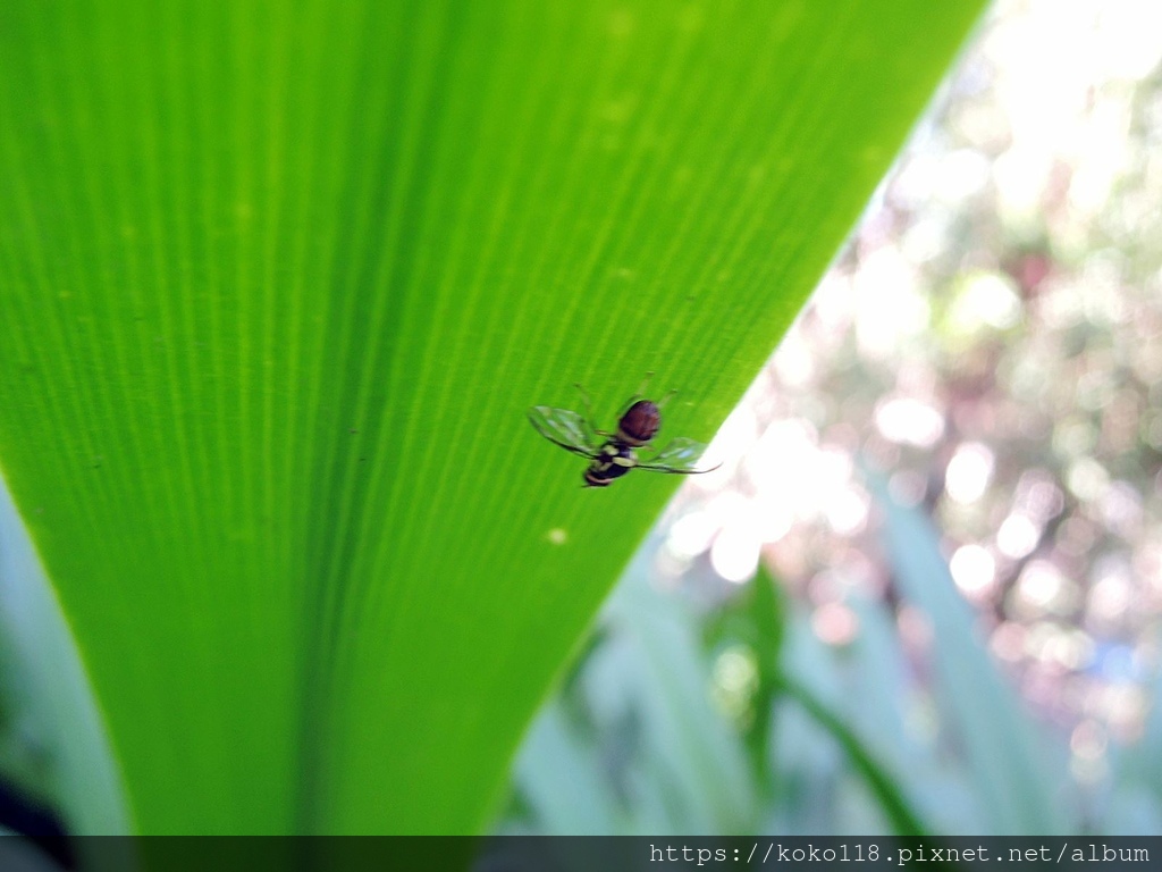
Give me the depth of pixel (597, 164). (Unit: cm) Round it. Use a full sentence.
Pixel (597, 164) sits 5 cm from the camera.

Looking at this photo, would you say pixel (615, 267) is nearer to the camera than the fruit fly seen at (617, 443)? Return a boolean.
true

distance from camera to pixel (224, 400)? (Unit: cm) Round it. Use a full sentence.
Pixel (224, 400) lies at roughly 7 cm from the camera.

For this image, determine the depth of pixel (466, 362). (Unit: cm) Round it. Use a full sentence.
Relative to the camera, pixel (466, 362) sits at a depth of 6 cm.

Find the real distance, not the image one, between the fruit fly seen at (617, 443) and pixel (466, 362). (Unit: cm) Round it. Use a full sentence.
Taking depth into account, the fruit fly seen at (617, 443) and pixel (466, 362) are 2 cm apart.

